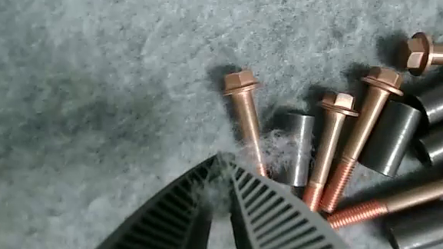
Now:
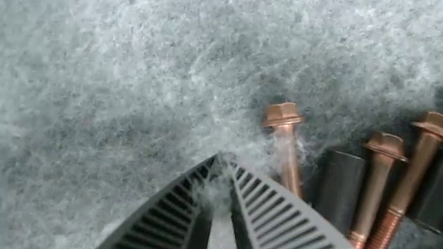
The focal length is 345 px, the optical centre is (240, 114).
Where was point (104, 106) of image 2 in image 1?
[69, 96]
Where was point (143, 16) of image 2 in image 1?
[89, 3]
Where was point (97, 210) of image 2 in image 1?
[81, 191]
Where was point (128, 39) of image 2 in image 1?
[79, 28]
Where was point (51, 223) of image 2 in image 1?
[43, 206]
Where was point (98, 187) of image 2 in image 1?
[78, 171]
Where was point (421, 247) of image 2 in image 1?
[370, 184]
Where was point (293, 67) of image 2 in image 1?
[239, 35]
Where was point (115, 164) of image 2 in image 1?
[90, 148]
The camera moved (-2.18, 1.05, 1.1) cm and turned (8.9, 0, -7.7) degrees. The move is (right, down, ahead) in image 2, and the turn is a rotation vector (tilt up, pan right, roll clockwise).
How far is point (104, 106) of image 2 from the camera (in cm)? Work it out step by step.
Match in image 1: (69, 96)
Lens distortion: small
With the camera's turn undone = (69, 96) rotated by (-8.9, 0, 7.7) degrees = (70, 127)
Disparity in x = 70 - 104 = -34 px
Pixels from centre = 70 - 240 = -170 px
Depth = (focal length · move right - pixels from centre · move ahead) / disparity = (345 · (-2.18) - (-170) · 1.1) / (-34) = (-752.1 - (-187)) / (-34) = -565.1 / (-34) = 16.6 cm
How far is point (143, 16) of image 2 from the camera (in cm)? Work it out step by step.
Match in image 1: (89, 3)
Lens distortion: small
With the camera's turn undone = (89, 3) rotated by (-8.9, 0, 7.7) degrees = (107, 41)
Disparity in x = 107 - 143 = -36 px
Pixels from centre = 107 - 240 = -133 px
Depth = (focal length · move right - pixels from centre · move ahead) / disparity = (345 · (-2.18) - (-133) · 1.1) / (-36) = (-752.1 - (-146.3)) / (-36) = -605.8 / (-36) = 16.8 cm
